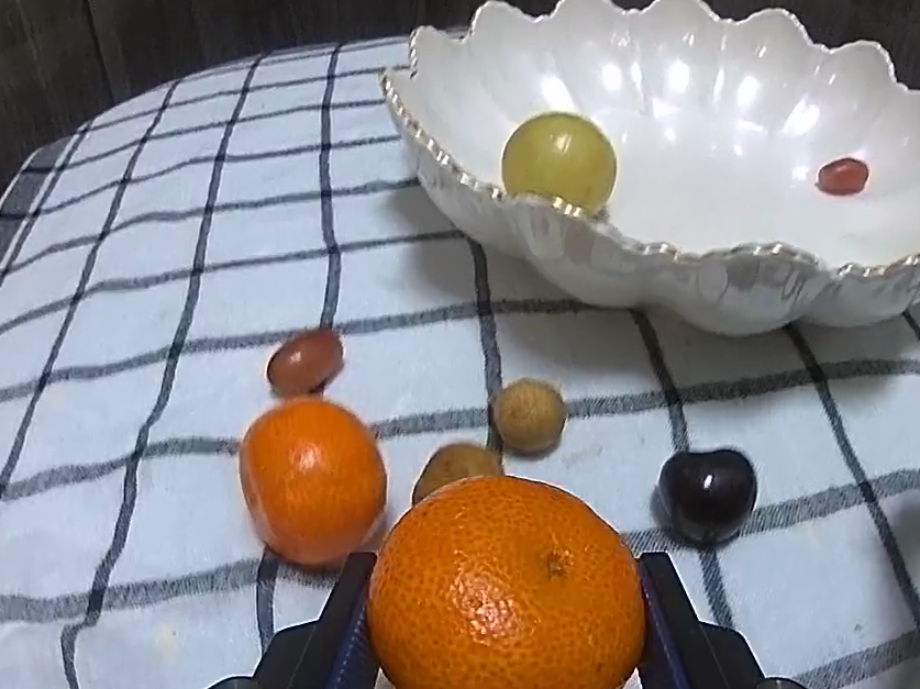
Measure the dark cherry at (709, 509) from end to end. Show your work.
Actual span: about 2.6 cm
Edges: (705, 452), (712, 544)
Span in the image = sqrt((712 - 705)^2 + (544 - 452)^2) = 92 px
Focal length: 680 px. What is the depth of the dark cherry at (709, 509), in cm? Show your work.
Depth = focal length * actual span / span in the image = 680 * 2.6 / 92 = 19.2 cm
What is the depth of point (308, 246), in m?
0.285
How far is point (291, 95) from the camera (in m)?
0.398
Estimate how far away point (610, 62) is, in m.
0.359
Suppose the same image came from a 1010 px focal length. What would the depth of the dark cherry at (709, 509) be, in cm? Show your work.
Depth = focal length * actual span / span in the image = 1010 * 2.6 / 92 = 28.5 cm
